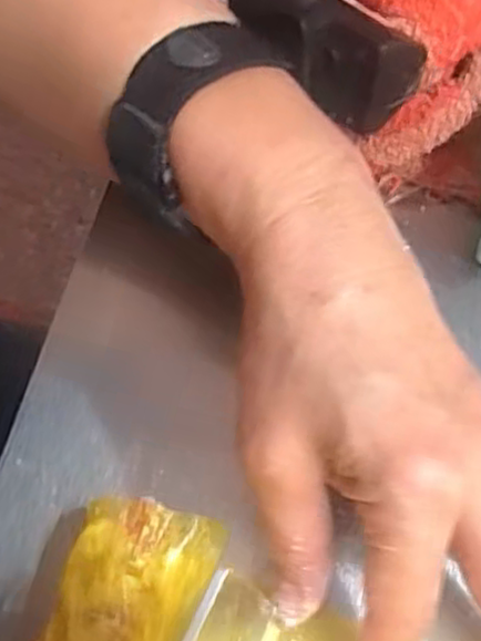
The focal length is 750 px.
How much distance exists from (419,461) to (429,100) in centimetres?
15.9

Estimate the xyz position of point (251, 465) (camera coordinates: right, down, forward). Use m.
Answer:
(0.003, 0.041, 0.206)

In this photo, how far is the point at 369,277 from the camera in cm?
20.2

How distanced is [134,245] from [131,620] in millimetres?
191

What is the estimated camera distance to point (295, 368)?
0.197 metres

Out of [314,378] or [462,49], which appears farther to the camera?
[462,49]

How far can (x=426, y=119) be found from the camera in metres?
0.283

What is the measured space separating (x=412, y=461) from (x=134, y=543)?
95mm

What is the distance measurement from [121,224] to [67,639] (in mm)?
195

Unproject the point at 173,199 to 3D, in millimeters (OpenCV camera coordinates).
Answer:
(-18, -34, 236)

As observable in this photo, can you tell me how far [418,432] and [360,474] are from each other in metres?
0.018

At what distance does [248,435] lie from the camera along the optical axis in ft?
0.673

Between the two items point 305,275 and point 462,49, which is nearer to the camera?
point 305,275

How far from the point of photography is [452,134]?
11.28 inches

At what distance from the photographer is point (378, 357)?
7.58 inches

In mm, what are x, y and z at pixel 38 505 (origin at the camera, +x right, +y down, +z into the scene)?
(-69, 65, 268)

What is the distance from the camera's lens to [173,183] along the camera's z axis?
23.3 centimetres

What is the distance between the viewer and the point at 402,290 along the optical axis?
20.7 centimetres

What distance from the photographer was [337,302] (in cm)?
19.7
